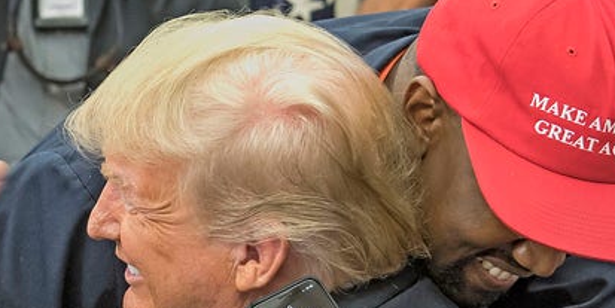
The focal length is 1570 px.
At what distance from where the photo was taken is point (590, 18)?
180 centimetres

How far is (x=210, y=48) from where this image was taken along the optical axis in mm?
1811

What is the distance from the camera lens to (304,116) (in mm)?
1750

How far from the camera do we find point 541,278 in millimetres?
2067

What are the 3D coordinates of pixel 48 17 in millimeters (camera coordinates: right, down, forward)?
(-606, -321, 3664)

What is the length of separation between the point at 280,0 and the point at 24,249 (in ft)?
6.05

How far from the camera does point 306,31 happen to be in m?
1.86

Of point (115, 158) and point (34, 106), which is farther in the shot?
point (34, 106)

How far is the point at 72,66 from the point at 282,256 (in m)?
1.96

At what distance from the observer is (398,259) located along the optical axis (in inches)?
72.8

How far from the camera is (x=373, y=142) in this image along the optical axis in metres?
1.78

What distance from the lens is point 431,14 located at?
192 centimetres

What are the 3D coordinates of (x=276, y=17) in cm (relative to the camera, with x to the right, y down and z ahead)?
(-4, -17, 189)

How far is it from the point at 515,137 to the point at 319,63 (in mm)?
239

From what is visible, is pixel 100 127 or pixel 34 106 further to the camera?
pixel 34 106

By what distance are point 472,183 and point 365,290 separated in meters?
0.18

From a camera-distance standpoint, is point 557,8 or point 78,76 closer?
point 557,8

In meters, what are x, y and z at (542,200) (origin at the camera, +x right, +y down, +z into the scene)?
(0.27, 0.05, 1.79)

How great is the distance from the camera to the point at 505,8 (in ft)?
5.99

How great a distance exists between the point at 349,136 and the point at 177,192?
0.68ft

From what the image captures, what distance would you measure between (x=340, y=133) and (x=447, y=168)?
0.16m
